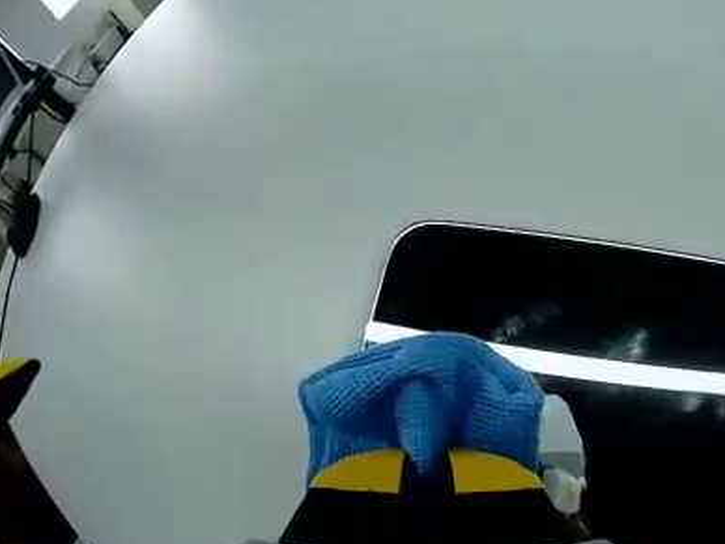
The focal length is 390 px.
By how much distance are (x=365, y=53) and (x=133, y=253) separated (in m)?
0.21

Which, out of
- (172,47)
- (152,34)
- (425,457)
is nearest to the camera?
(425,457)

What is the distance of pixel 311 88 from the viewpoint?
238 mm

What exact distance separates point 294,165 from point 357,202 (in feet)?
0.17

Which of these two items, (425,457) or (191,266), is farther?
(191,266)

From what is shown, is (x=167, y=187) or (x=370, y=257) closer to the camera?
(x=370, y=257)

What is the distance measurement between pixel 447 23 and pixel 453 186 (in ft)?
0.45

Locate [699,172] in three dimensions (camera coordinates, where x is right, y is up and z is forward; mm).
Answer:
(150, 46, 125)

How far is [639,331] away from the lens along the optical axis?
11.3cm

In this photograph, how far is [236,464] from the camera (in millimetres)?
161

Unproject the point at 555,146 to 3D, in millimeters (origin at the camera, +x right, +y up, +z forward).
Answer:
(87, 58, 158)

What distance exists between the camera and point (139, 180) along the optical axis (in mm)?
285

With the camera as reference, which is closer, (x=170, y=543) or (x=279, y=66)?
(x=170, y=543)

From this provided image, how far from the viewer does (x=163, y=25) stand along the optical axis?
0.48m

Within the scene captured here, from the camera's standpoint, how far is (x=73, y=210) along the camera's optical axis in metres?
0.33

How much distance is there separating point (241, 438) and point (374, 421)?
8.8 centimetres

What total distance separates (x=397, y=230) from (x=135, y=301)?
18.0cm

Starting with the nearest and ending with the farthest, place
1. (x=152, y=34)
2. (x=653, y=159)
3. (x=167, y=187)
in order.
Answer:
(x=653, y=159) → (x=167, y=187) → (x=152, y=34)

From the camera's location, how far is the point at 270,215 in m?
0.21

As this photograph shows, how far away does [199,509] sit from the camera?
6.30 inches

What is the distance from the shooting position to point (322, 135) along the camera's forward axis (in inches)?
8.46

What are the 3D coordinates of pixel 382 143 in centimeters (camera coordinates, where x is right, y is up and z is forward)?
(0.9, 6.7, 19.6)

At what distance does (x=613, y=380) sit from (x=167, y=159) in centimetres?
32.0
